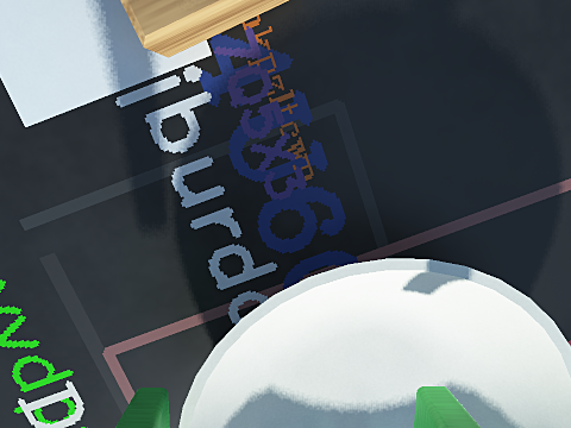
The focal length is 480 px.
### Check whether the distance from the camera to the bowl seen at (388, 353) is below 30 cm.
yes

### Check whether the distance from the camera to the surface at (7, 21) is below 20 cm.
yes

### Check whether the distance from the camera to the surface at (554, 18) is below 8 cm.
no

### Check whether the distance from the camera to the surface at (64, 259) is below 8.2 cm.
no

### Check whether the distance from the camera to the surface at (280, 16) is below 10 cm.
no

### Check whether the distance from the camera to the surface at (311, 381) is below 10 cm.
no

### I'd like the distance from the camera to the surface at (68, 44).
12.1 cm

